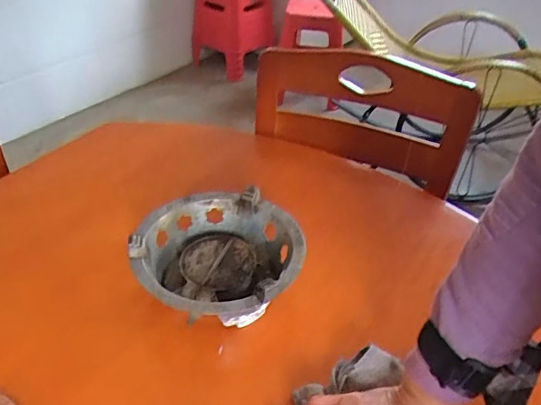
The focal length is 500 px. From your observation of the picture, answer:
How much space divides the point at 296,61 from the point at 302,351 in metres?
0.583

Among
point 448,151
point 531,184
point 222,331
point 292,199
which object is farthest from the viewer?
point 448,151

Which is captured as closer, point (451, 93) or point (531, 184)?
point (531, 184)

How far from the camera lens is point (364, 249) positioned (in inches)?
26.59

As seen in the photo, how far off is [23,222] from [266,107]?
1.599 feet

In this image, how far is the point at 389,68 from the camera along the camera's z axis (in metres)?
0.951

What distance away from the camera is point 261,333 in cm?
57.3

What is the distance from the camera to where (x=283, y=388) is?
0.534 meters

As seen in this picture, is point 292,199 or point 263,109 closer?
point 292,199

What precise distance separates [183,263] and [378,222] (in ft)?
1.012

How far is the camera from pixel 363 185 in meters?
0.841

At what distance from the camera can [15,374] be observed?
1.690 feet

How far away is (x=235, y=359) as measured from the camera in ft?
1.787

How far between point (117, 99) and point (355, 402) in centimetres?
264.9

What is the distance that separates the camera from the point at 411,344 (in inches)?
23.06

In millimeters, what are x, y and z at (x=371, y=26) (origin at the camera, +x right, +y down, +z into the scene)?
(457, -801, 2255)

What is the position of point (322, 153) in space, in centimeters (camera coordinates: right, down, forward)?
(9.6, -9.1, 91.8)

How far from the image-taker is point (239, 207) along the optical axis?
2.137ft

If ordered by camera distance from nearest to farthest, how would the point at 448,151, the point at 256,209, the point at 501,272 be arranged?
1. the point at 501,272
2. the point at 256,209
3. the point at 448,151

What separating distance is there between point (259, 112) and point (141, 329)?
1.739ft

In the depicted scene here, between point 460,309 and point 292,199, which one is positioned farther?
point 292,199

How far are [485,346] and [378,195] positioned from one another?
1.426 ft

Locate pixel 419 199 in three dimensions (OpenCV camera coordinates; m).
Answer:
(0.246, -0.004, 0.819)
